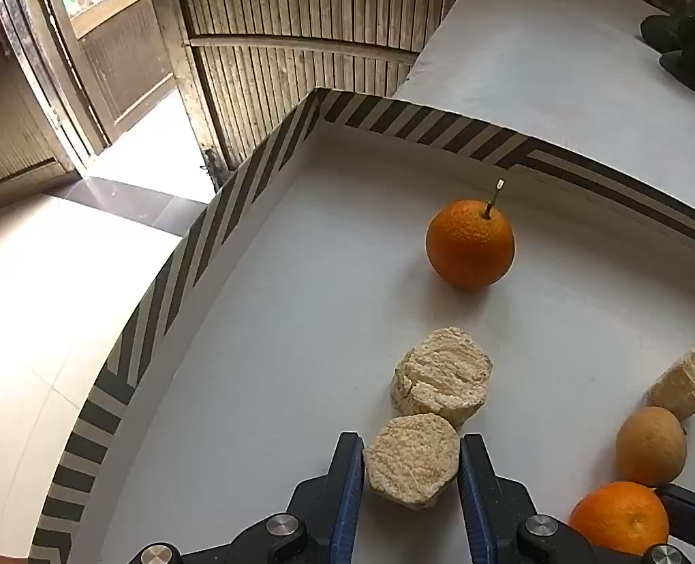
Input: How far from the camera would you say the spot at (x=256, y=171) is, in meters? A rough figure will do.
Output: 0.16 m.
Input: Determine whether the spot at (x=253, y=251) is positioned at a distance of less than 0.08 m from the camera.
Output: No.
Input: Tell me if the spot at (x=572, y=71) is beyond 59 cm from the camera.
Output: No.
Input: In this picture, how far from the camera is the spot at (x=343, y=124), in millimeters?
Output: 186 mm.
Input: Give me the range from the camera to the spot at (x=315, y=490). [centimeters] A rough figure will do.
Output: 9 cm.
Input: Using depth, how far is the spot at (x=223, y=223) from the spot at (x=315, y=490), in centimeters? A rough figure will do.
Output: 10 cm.
